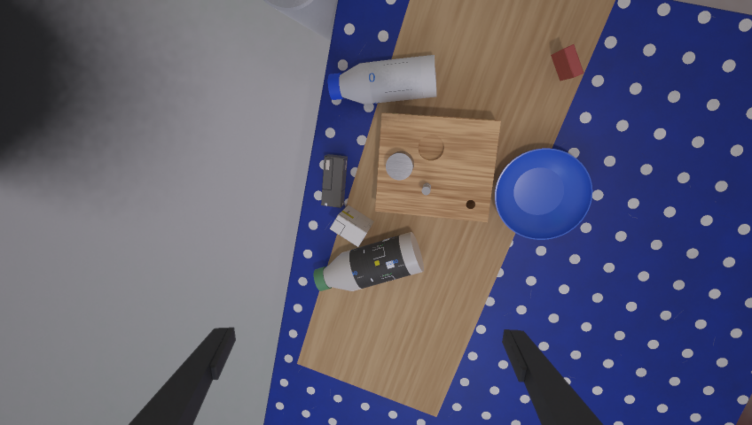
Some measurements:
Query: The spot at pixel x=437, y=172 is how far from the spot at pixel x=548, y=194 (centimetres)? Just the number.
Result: 15
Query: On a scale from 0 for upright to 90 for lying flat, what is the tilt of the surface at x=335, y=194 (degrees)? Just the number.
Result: 89
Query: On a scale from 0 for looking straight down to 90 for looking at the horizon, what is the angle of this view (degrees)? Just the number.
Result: 16
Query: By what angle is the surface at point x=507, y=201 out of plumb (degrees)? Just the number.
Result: 60
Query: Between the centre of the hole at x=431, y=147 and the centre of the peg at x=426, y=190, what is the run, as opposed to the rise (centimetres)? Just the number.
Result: 4
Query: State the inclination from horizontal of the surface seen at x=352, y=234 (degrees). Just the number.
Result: 0
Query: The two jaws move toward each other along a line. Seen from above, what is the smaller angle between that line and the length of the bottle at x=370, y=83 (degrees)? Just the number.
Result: 6
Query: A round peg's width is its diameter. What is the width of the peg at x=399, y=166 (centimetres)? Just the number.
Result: 3
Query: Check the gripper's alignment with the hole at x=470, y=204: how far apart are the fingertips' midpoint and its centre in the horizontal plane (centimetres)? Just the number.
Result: 6
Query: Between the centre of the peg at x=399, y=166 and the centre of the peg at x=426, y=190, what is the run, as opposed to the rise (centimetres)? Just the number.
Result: 4
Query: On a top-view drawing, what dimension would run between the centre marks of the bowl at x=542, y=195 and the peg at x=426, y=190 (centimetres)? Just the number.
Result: 13
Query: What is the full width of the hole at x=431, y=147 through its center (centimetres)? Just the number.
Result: 3
